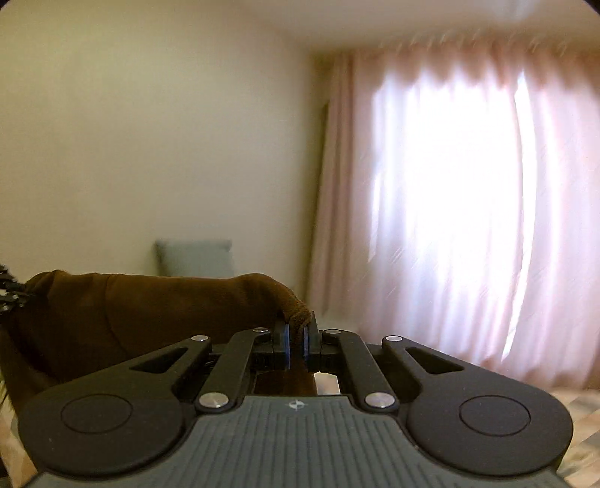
Please tell me the depth of point [420, 33] as seen from the camera. Answer in m. Format: JSON
=> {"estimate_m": 1.42}
What's the camera's distance to point [118, 136]? Answer in m. Format: JSON
=> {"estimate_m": 0.92}
How far away does point [456, 46] sit from the point where this was shot? Answer in m. Format: JSON
=> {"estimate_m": 1.36}
depth from camera for point [396, 172]
Answer in m. Format: JSON
=> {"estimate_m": 1.69}
Give the range difference of point [356, 86] relative to point [241, 55]. Answer in m. Format: JSON
=> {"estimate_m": 0.47}
For this image, determine the depth of point [152, 158]. Answer in m. Format: JSON
=> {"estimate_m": 1.07}
Estimate, in the real 3D scene, the distance from point [356, 86] to point [152, 158]. Answer in m. Format: JSON
=> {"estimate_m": 1.56}
Can you measure point [118, 136] to point [396, 172]? Answer in m. Format: JSON
=> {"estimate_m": 1.57}
